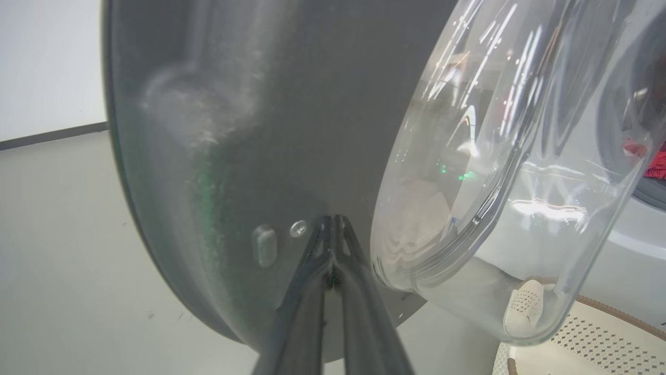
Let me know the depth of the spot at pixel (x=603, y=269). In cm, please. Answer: 41.4 centimetres
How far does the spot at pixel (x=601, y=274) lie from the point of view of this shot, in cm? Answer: 41.6 centimetres
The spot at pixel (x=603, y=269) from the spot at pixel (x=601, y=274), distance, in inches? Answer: 0.4 inches
